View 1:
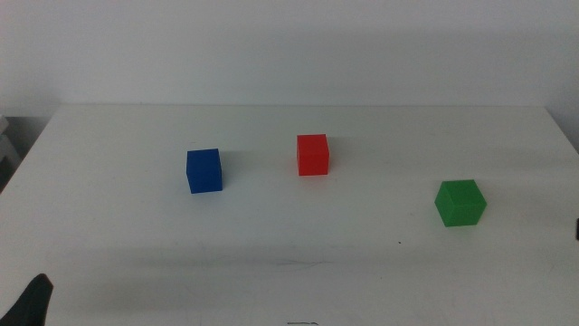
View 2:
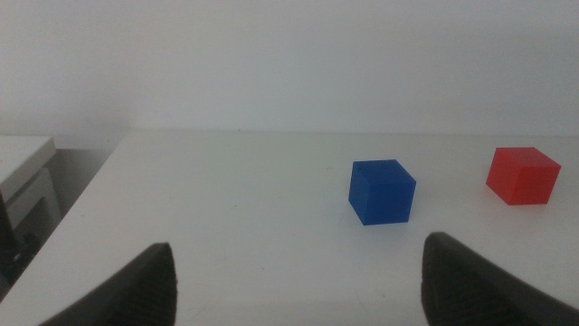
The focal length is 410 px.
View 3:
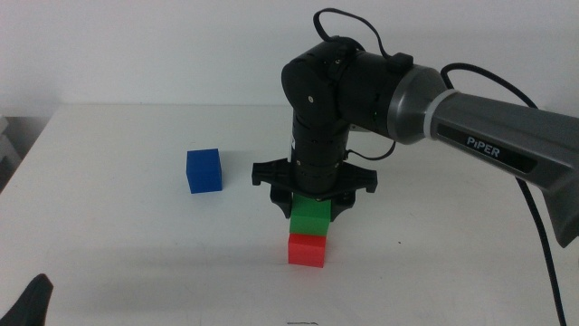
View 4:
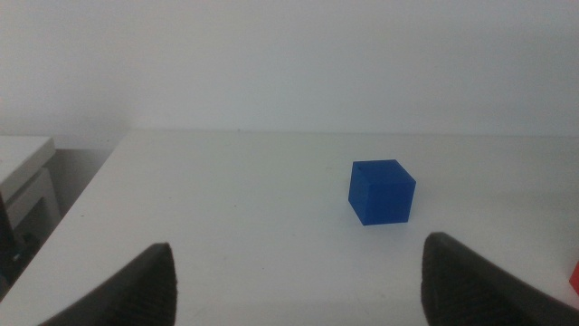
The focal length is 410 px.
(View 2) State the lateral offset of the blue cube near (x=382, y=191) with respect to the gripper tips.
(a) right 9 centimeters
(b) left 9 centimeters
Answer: (a)
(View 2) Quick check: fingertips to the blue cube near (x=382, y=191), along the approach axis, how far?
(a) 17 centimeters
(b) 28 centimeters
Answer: (b)
